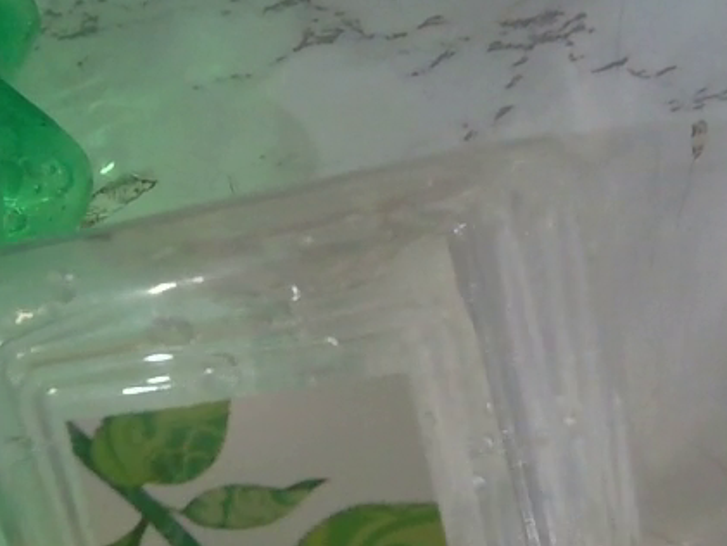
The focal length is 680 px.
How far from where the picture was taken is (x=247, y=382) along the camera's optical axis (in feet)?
0.23

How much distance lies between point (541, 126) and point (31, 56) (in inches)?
3.15

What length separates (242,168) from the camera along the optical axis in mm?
109

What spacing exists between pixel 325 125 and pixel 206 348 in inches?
1.92

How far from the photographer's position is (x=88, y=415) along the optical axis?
0.07m

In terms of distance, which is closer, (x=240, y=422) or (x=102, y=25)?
(x=240, y=422)

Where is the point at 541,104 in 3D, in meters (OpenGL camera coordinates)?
(0.027, 0.025, -0.104)

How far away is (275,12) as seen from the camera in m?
0.11

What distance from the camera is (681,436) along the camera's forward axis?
0.10 m

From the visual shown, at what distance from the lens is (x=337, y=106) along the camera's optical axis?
0.11m

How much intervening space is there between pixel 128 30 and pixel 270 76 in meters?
0.02

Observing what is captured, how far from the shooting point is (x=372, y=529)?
6.7 centimetres

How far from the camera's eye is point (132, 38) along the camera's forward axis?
109mm

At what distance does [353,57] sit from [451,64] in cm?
1.5

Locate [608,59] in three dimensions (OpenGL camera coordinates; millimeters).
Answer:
(37, 32, -103)

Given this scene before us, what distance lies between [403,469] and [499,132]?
0.06 m

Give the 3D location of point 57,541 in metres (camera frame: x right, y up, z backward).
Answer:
(-0.031, -0.027, -0.068)

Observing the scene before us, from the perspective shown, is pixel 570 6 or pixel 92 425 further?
pixel 570 6

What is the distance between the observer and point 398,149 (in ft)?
0.35

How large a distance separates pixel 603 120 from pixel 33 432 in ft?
0.29

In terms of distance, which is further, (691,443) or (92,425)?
(691,443)
